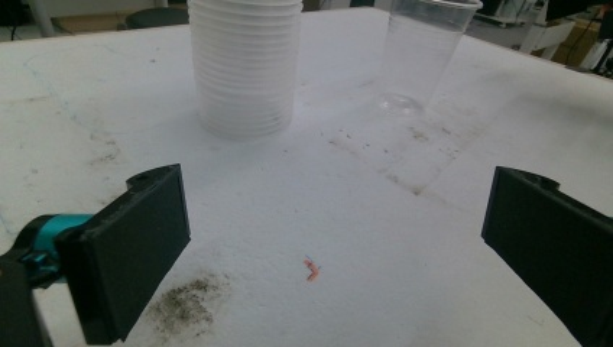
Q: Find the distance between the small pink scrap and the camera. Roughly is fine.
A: 145 millimeters
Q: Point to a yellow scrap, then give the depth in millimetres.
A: There isn't a yellow scrap in this view.
